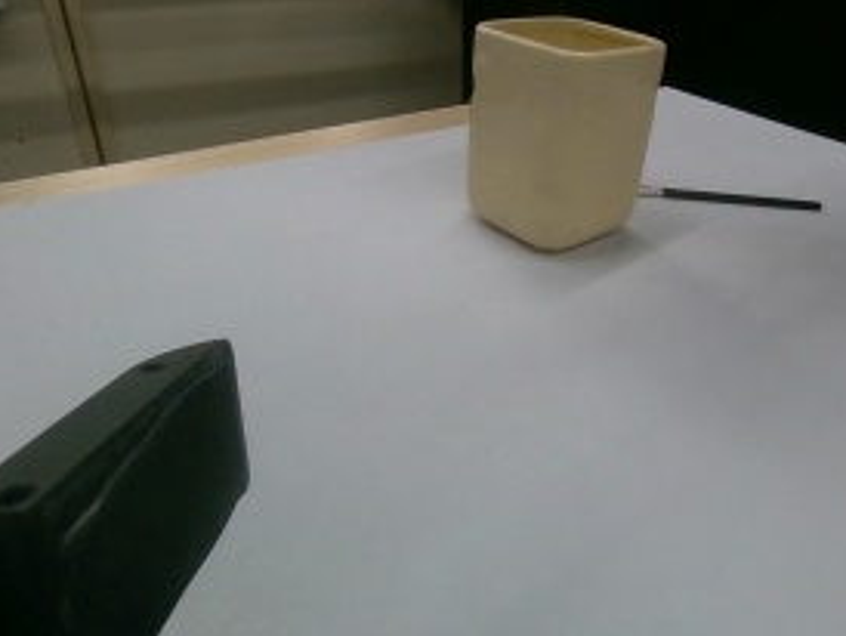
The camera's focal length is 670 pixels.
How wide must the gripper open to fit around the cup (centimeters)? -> It measures about 9.6 cm.
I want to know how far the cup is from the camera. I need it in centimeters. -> 31.5 cm or so.
